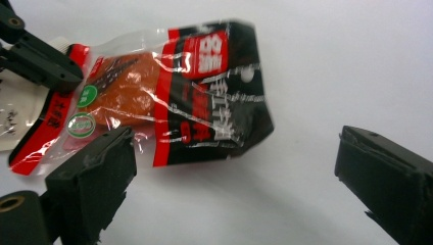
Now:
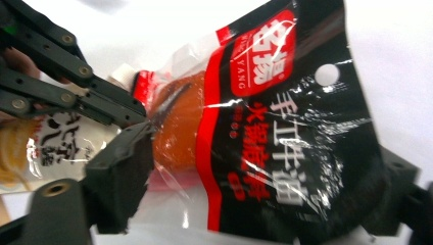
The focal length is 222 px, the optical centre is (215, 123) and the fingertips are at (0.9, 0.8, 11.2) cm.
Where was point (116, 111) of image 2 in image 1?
[50, 68]
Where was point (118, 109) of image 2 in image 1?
[53, 66]
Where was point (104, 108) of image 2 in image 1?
[36, 62]
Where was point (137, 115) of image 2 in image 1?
[73, 76]
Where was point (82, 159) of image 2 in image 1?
[3, 124]
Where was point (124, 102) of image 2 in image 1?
[59, 61]
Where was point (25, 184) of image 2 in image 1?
out of view
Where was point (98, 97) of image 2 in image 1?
[30, 50]
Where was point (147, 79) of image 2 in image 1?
[83, 52]
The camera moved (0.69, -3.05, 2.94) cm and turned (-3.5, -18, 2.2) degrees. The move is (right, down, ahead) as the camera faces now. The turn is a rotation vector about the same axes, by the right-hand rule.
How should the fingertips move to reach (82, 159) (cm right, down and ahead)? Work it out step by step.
In image 1: (3, 124)
Lens distortion: small
Corrected for the turn = (3, 124) rotated by (3.5, 18, -2.2) degrees = (108, 117)
Disparity in y = 117 - 159 = -42 px
Pixels from centre = 117 - 123 = -6 px
Depth = (focal length · move down - pixels from centre · move ahead) / disparity = (222 · (-3.05) - (-6) · 2.94) / (-42) = (-677.1 - (-17.64)) / (-42) = -659.46 / (-42) = 15.7 cm
Right of the camera = (x - centre x) · depth / focal length = (82 - 215) · 15.7 / 222 = -9.4 cm
Down from the camera = (y - centre y) · depth / focal length = (159 - 123) · 15.7 / 222 = 2.5 cm
Offset = (right, down, depth) - fingertips = (-9.4, 2.5, 15.7) - (0.9, 0.8, 11.2) = (-10.3, 1.7, 4.5) cm
If I closed now, would that point be between the fingertips? no
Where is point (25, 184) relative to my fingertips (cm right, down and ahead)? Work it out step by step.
In image 1: out of view, so can't triangulate
Estimated depth ≈ 16.9 cm
Right of the camera = (x - centre x) · depth / focal length = (25 - 215) · 16.9 / 222 = -14.5 cm
Down from the camera = (y - centre y) · depth / focal length = (184 - 123) · 16.9 / 222 = 4.6 cm
Offset = (right, down, depth) - fingertips = (-14.5, 4.6, 16.9) - (0.9, 0.8, 11.2) = (-15.4, 3.8, 5.7) cm
If I closed now, would that point be between the fingertips? no
